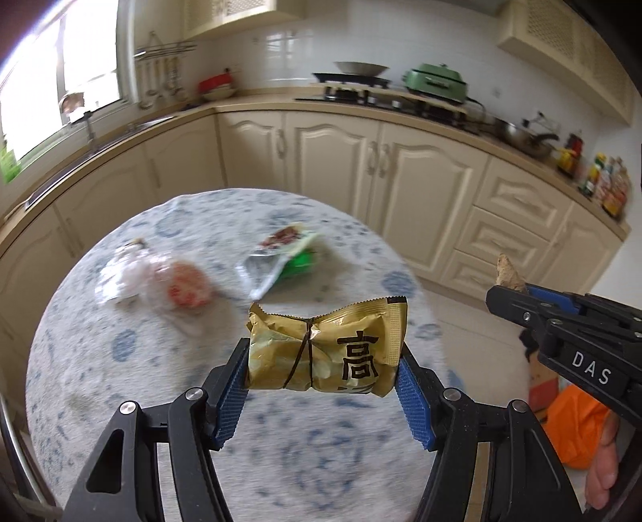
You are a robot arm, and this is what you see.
Range to the point at 499,180?
Answer: 0.688m.
Range to the gold wrapper at 326,345?
Answer: 0.094m.
Range to the worktop at 120,361?
Answer: 0.200m.
Range to the point at 187,281?
Answer: 0.228m.
Range to the point at 305,176?
Answer: 1.043m.
Range to the point at 301,230?
Answer: 0.318m.
Distance between the worktop at 120,361 and the gold wrapper at 326,345 please
Answer: 0.255m.
